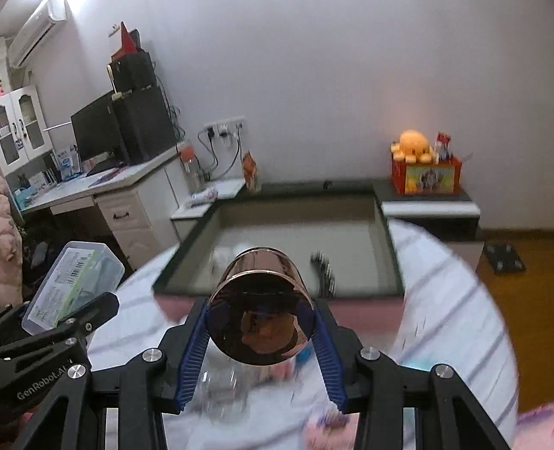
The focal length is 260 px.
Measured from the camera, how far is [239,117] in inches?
51.85

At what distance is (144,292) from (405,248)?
0.396 m

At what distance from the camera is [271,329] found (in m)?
0.104

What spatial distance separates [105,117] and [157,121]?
1.356 feet

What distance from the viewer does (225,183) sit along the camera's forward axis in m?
1.457

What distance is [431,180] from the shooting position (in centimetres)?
105.1

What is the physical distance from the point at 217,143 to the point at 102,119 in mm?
765

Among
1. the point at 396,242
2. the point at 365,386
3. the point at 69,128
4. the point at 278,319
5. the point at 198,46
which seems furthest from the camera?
the point at 69,128

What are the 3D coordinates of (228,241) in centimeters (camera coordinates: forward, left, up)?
(44.0, 8.1, -2.8)

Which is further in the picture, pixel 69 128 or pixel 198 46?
pixel 69 128

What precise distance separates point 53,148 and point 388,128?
8.596 feet

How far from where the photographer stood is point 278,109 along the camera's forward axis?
1.255 meters

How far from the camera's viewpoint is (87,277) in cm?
14.0

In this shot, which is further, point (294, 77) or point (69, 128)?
point (69, 128)

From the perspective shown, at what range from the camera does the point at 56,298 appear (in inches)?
5.02

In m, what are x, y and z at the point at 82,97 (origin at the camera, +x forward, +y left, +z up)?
(1.378, 1.400, 0.976)

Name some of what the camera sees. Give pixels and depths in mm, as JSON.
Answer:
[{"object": "shallow dark-rimmed tray", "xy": [390, 246], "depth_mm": 286}, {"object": "shiny rose-gold cylinder", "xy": [262, 310], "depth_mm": 104}, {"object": "striped white cloth", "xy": [456, 310], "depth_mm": 239}]

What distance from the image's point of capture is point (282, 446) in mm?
162
